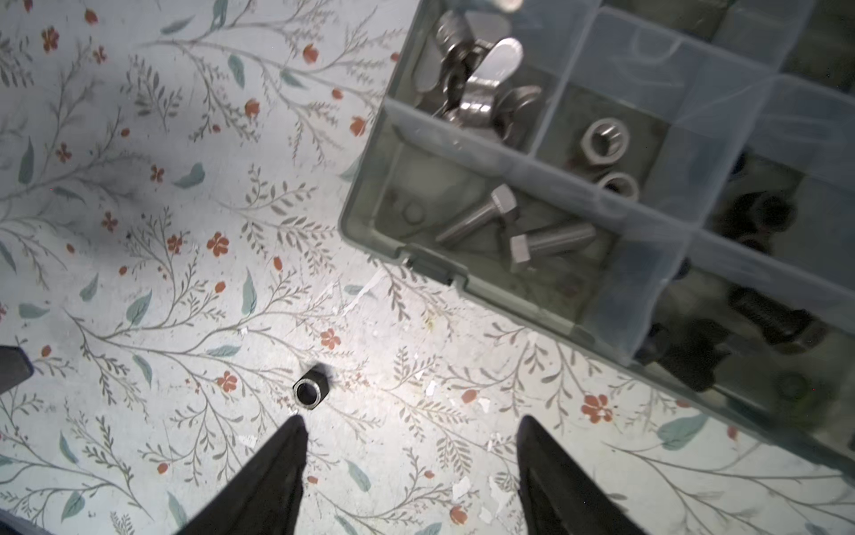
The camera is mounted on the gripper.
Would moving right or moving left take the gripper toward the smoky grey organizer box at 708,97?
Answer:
Right
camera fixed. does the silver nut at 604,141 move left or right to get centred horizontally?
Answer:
Left
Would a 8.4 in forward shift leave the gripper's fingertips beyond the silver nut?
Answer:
Yes
